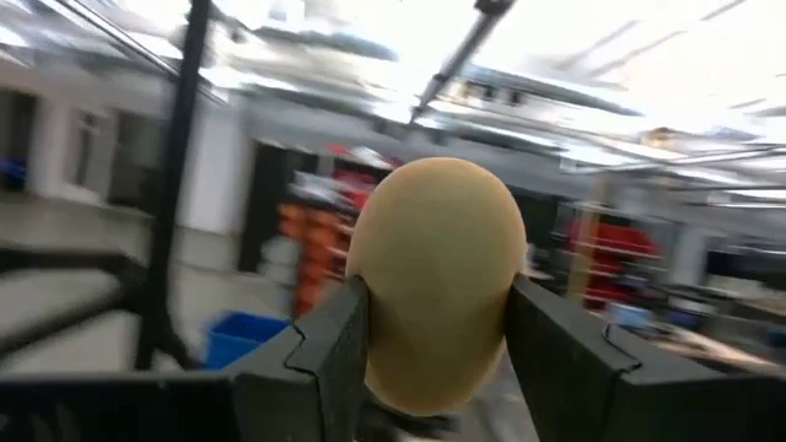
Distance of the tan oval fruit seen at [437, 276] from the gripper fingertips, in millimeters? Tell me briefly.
15 millimetres in a straight line.
